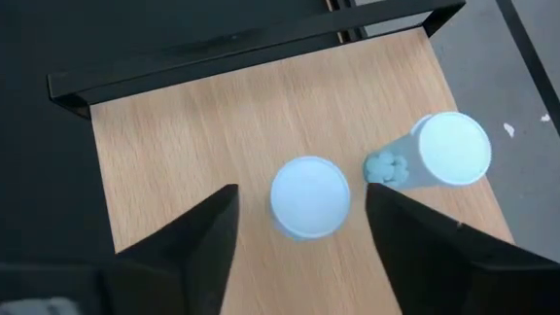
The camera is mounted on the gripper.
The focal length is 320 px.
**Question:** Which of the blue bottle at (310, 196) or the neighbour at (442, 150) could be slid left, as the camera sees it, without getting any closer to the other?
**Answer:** The blue bottle

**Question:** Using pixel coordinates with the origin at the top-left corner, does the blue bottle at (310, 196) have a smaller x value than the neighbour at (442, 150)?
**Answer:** Yes

